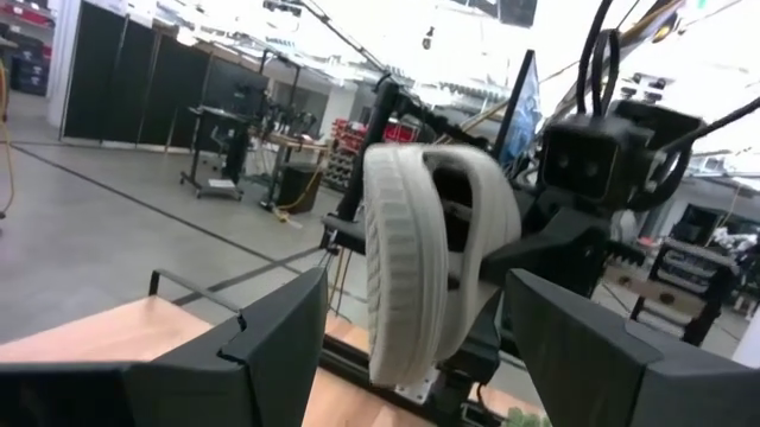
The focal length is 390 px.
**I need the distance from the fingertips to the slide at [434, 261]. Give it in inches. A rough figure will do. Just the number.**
1

